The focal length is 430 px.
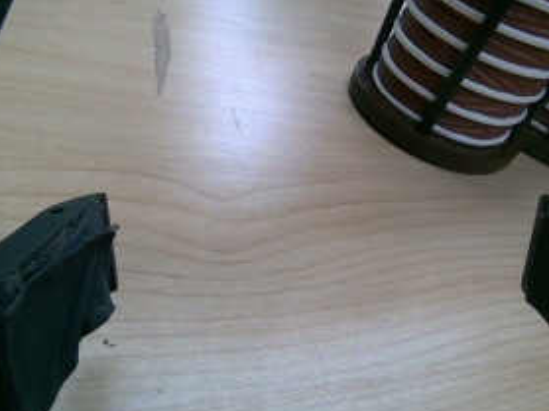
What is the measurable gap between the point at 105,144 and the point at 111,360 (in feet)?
0.296

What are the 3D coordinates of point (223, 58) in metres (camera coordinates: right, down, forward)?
(-0.030, -0.086, 0.247)

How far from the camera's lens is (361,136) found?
0.229 m

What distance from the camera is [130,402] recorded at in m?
0.109

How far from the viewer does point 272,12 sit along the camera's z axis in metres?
0.315

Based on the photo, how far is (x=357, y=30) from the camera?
0.338 m

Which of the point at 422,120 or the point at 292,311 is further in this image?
the point at 422,120

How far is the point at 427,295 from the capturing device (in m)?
0.162

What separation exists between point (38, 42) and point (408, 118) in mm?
191

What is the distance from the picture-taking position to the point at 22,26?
0.212 m

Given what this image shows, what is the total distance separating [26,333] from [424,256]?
0.496 feet

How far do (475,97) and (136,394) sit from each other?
0.195 meters

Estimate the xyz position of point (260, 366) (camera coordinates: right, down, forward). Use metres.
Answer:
(-0.004, 0.047, 0.125)

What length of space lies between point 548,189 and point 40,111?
26.6cm

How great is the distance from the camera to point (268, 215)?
0.169 meters

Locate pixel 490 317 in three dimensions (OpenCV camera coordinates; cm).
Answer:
(8.3, 4.3, 16.3)

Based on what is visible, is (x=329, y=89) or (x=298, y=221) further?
(x=329, y=89)

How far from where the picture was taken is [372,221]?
0.183 meters

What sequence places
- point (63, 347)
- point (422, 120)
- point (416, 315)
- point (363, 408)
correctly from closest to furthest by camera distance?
point (63, 347), point (363, 408), point (416, 315), point (422, 120)

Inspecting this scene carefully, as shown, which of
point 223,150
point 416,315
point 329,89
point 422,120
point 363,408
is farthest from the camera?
point 329,89

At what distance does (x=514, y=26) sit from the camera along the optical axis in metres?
0.183

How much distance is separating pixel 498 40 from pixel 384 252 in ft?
0.359

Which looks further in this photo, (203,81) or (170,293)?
(203,81)
